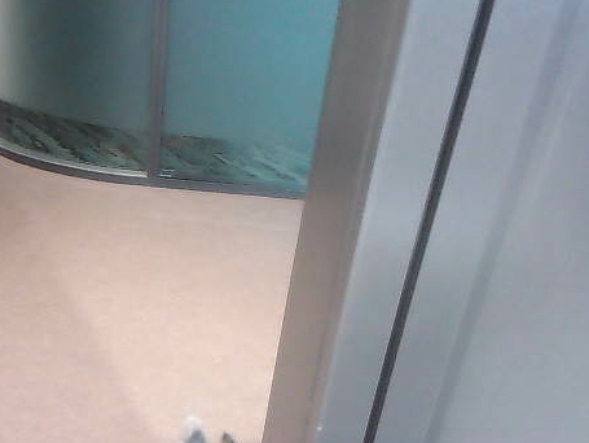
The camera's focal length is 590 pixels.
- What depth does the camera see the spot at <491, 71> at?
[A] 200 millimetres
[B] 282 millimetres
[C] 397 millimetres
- A
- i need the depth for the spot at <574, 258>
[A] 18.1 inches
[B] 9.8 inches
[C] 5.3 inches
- B
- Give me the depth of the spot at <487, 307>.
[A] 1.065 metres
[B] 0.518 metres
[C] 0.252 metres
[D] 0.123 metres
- C
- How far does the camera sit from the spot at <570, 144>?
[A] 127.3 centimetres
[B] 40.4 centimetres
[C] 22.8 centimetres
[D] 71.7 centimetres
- C
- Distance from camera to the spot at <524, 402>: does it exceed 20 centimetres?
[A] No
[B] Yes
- B
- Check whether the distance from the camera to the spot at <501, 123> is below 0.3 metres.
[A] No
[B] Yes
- B
